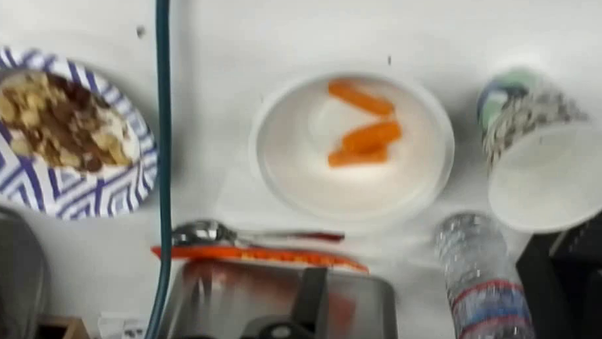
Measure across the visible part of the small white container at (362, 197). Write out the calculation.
True size ~ 15.5 cm
Edge pixels: (249, 140), (453, 158)
Size in pixels = sqrt((453 - 249)**2 + (158 - 140)**2) = 205 px
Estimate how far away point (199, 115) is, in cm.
38.0
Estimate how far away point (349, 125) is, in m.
0.386
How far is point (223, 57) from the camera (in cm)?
34.9
